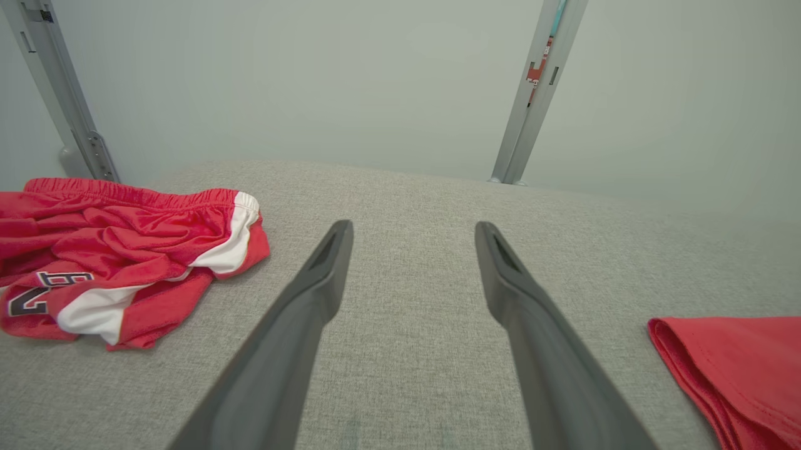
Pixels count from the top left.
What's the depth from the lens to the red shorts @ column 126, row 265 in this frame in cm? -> 20.4 cm.
